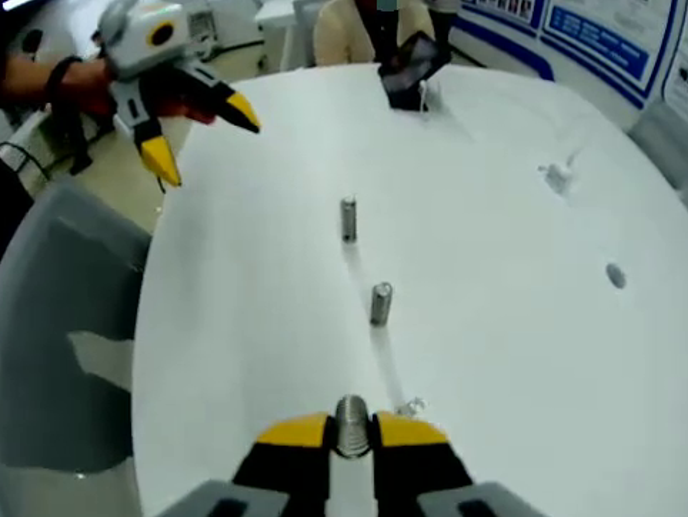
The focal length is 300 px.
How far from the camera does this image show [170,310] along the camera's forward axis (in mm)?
273

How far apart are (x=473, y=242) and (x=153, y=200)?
1.89m

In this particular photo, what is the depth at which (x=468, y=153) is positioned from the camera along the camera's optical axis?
0.41 m

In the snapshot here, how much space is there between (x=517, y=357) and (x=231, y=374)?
261 millimetres

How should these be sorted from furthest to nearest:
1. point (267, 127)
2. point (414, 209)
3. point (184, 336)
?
point (267, 127), point (414, 209), point (184, 336)

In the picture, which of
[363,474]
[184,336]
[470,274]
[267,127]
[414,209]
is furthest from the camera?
[267,127]

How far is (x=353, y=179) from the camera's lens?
1.225 feet

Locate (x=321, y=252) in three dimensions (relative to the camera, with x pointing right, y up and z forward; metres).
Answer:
(-0.023, 0.007, 0.309)

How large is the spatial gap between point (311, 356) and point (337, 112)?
1.366 ft

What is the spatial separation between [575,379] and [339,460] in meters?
0.24

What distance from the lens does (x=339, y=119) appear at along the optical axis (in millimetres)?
467

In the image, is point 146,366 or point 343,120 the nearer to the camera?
point 146,366

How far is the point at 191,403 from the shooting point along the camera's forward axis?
0.22 meters

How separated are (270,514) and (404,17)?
3.446 feet

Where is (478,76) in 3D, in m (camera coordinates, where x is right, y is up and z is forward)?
(0.350, 0.488, 0.630)

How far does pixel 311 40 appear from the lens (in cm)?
97.0

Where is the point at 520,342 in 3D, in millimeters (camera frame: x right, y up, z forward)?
(168, -78, 243)

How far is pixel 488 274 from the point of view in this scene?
0.29 meters

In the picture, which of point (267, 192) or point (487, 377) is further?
point (267, 192)

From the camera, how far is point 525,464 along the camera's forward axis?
17.6cm

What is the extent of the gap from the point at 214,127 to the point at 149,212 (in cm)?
141.7

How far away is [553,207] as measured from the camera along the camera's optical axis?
0.35 meters

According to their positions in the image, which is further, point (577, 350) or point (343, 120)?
point (343, 120)
